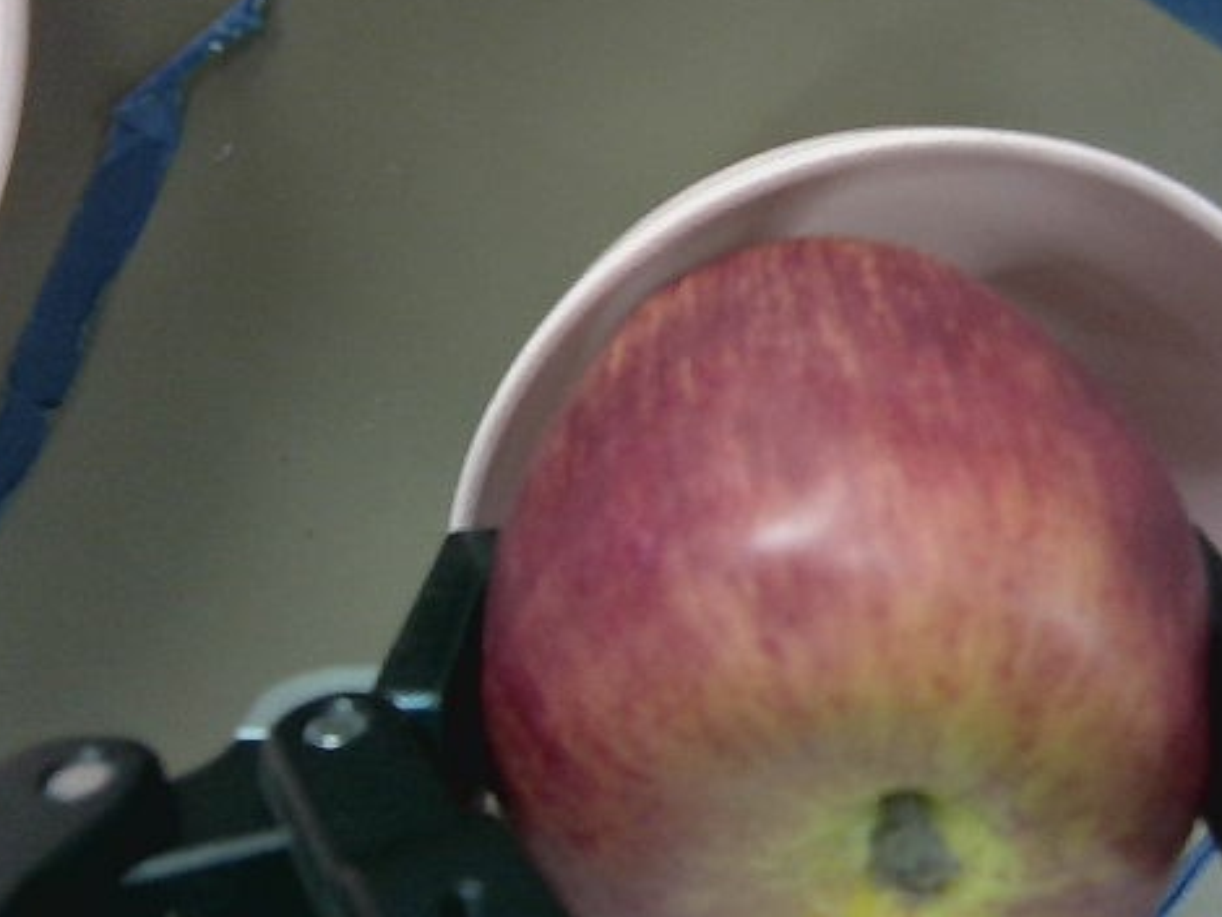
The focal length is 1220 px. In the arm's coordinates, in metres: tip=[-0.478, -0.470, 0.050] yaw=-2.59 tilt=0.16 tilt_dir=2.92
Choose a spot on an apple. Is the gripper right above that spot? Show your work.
Apple: at (845, 634)
Where the gripper would land: (817, 585)
Offset right in the image ≈ -0.005 m (measured parallel to the ground, though from here the point appears right of the landing spot)
Offset up in the image ≈ 0.022 m (measured parallel to the ground, though from here the point appears below the landing spot)
Image right, in the arm's axes = (cos(yaw), sin(yaw)) = (cos(-2.59), sin(-2.59)) = (-0.852, -0.524)
Image up, in the arm's axes = (-sin(yaw), cos(yaw)) = (0.524, -0.852)
Move = offset right · image right + offset up · image up = -0.005 · (-0.852, -0.524) + 0.022 · (0.524, -0.852) = (0.016, -0.016) m
Goal = tip + move = (-0.478, -0.470) + (0.016, -0.016) = (-0.462, -0.486) m
Distance to move = √(0.016² + (-0.016)²) = 0.023 m
Lined up (within 0.02 m)? 0.023 ≥ 0.02, so no
